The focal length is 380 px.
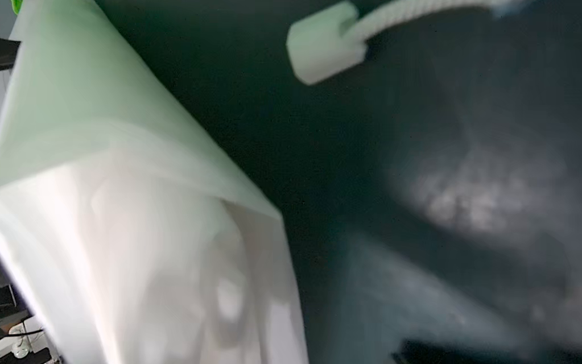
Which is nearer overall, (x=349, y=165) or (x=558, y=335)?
(x=558, y=335)

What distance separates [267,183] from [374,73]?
0.049m

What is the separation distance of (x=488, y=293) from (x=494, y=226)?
0.014 metres

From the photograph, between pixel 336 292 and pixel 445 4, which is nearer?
pixel 445 4

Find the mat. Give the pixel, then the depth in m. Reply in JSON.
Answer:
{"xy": [500, 197], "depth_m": 0.076}

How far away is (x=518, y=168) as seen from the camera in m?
0.073

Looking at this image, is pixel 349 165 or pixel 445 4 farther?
pixel 349 165

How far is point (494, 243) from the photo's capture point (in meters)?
0.079

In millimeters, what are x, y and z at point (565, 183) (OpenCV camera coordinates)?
(42, 0, 69)

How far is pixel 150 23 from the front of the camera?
14.9 cm

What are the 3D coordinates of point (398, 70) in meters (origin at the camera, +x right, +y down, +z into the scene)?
(0.021, -0.021, 0.083)

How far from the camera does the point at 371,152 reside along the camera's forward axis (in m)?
0.092

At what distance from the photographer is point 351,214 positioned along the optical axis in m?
0.101

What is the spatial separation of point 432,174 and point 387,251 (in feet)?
0.071

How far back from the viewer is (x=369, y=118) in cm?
9.0

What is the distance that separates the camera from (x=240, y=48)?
4.49 inches

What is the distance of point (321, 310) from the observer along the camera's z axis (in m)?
0.120
